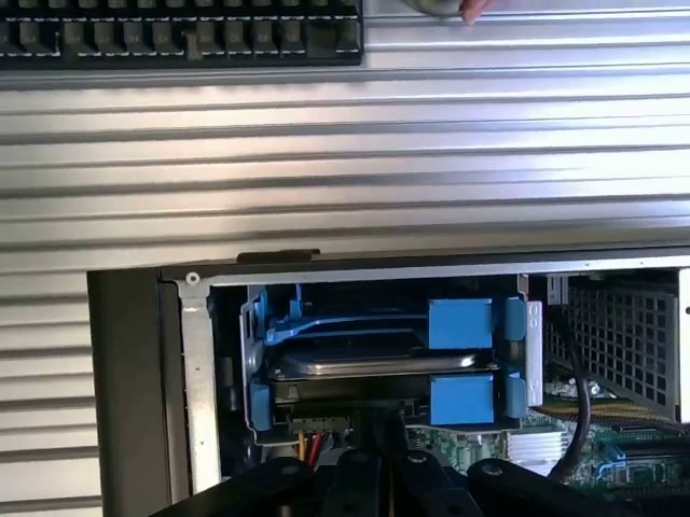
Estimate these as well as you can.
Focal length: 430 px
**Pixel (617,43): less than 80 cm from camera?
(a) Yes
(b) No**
a

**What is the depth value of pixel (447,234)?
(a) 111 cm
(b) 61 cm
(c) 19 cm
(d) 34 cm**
d

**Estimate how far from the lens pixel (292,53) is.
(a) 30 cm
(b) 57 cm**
a

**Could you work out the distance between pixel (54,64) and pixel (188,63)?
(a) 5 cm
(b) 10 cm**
b

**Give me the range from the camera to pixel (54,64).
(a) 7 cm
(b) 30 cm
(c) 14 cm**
b

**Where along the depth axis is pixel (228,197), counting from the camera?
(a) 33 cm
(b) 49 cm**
a

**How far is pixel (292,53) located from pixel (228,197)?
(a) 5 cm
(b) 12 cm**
b

